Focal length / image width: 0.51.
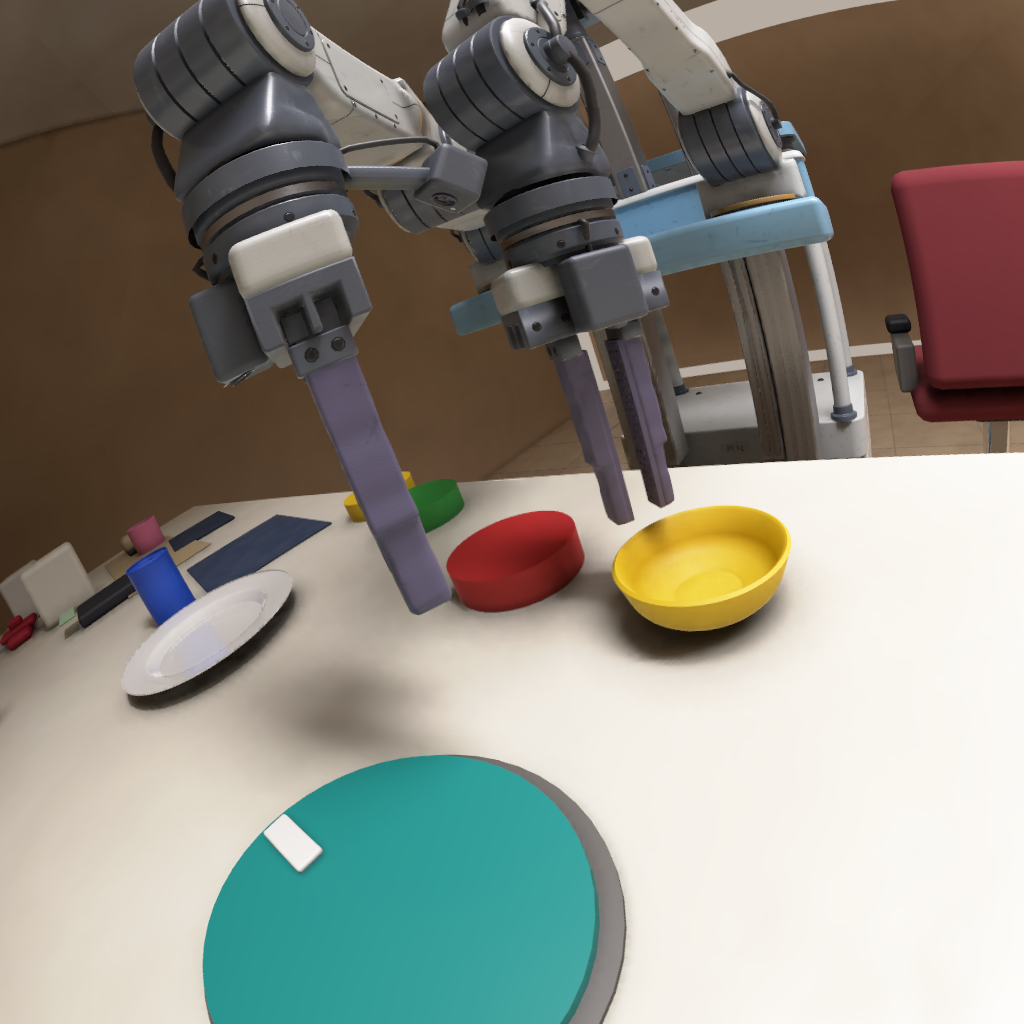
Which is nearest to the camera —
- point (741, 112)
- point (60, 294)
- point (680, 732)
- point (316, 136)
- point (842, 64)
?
point (316, 136)

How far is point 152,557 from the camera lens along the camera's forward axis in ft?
1.818

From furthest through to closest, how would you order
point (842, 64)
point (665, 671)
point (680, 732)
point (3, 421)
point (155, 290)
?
point (842, 64)
point (155, 290)
point (3, 421)
point (665, 671)
point (680, 732)

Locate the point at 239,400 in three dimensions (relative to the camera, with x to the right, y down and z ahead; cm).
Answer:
(-124.5, -51.0, 210.8)

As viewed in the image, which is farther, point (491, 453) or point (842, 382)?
point (491, 453)

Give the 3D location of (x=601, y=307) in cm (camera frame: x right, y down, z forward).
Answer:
(4.0, -9.2, 21.8)

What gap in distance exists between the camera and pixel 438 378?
9.938 ft

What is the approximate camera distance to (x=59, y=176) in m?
1.293

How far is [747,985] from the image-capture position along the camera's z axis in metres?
0.096

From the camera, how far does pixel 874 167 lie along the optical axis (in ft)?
8.563

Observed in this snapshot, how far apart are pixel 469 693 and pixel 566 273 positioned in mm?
224

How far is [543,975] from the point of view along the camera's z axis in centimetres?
11.3

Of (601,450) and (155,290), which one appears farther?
(155,290)

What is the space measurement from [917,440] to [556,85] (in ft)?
7.850

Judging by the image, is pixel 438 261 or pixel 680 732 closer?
pixel 680 732

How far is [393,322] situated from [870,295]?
3.586 metres

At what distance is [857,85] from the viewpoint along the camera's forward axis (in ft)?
7.565

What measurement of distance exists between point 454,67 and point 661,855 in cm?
35.3

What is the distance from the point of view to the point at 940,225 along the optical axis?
66.1cm

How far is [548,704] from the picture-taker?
0.820 feet

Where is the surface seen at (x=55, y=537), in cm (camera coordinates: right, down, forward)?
(-179.0, 10.0, 147.5)

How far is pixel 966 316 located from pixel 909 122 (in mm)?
3533

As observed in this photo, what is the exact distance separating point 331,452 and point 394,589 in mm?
2235
